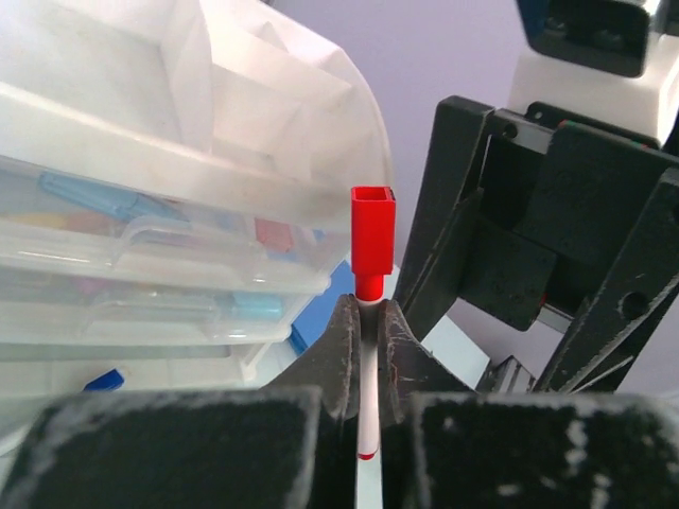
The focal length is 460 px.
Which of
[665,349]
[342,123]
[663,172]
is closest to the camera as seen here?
[663,172]

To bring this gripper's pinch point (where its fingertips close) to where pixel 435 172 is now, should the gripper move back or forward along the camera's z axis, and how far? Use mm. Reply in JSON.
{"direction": "forward", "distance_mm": 31}

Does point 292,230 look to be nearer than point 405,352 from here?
No

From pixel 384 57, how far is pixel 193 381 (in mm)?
566

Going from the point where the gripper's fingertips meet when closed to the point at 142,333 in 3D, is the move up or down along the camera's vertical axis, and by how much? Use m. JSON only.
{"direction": "down", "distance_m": 0.036}

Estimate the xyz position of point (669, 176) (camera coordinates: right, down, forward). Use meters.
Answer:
(0.101, -0.024, 0.130)

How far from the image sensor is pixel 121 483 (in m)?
0.03

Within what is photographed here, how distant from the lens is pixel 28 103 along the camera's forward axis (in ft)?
0.63

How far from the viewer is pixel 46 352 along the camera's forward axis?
0.35 metres

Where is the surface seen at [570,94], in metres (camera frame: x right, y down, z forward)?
(0.086, -0.059, 0.161)

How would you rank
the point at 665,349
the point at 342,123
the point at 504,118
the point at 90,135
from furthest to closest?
the point at 665,349, the point at 342,123, the point at 90,135, the point at 504,118

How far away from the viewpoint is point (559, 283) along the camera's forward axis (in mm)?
196

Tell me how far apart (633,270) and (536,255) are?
49mm

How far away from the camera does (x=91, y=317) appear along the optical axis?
0.988ft

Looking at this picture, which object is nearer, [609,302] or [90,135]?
[609,302]

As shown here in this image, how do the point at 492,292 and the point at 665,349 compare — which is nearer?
the point at 492,292

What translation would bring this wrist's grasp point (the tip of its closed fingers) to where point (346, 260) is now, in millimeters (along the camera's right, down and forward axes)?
(0, -10, 522)

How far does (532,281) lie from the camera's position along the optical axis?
0.19 metres

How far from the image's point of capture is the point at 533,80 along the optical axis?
16.8 cm

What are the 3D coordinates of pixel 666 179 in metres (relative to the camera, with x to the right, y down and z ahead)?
(0.099, -0.023, 0.129)

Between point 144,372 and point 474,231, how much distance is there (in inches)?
11.86

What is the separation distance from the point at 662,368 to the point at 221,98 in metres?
0.67

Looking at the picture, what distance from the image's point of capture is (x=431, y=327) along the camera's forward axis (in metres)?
0.21

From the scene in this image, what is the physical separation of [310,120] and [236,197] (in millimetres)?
88

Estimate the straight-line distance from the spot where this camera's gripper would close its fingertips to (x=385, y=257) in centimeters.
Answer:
2.6

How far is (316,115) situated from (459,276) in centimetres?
16.3

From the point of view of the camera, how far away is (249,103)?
295 mm
